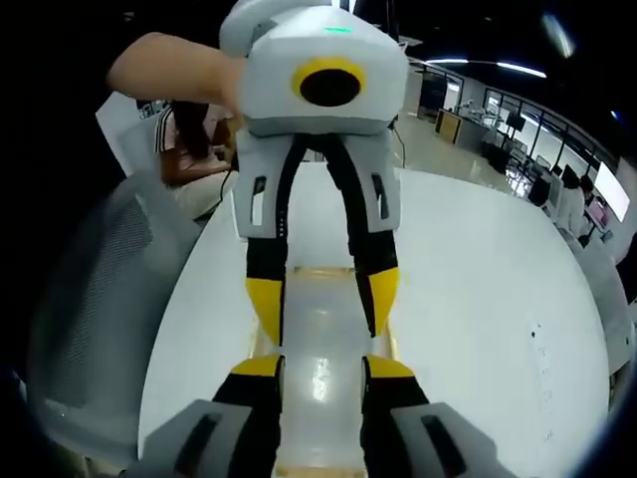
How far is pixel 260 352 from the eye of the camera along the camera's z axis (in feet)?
0.693

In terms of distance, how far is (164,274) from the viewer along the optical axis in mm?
274

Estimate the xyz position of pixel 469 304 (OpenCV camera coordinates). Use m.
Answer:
(0.224, 0.071, 0.248)

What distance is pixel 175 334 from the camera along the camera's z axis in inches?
8.48

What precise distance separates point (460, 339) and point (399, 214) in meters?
0.212

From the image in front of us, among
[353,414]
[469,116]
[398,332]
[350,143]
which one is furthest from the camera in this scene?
[469,116]

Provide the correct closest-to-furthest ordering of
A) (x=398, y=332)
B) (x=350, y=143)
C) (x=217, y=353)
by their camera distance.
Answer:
(x=350, y=143) < (x=217, y=353) < (x=398, y=332)

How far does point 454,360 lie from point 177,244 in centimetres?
45.2

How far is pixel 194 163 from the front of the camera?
0.754 metres

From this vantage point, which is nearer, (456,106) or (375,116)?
(375,116)

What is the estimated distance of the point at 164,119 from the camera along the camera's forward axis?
0.488 meters

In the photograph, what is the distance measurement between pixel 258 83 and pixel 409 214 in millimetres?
380

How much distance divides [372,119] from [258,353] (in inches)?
9.24

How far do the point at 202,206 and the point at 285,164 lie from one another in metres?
0.847

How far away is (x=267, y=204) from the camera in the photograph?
114mm

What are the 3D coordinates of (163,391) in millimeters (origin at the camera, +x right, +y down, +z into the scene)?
(-187, 164, 161)

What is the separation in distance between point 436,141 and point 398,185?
4356mm

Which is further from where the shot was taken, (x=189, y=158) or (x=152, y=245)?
(x=189, y=158)

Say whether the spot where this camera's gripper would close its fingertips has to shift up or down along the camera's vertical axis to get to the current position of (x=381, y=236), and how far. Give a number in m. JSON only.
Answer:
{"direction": "up", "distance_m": 0.067}

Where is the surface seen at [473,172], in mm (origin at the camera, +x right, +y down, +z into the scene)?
(2320, -1254, 2332)

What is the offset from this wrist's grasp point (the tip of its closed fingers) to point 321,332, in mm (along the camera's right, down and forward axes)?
(-7, 32, 103)

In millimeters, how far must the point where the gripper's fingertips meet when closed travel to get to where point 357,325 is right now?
117

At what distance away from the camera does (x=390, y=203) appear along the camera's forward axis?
0.391 feet

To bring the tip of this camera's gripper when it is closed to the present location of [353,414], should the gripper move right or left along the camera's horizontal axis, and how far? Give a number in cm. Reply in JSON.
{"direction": "right", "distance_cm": 2.5}

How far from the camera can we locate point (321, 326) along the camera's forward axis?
23.5cm

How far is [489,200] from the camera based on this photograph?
0.464 meters

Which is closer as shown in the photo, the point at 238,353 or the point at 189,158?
the point at 238,353
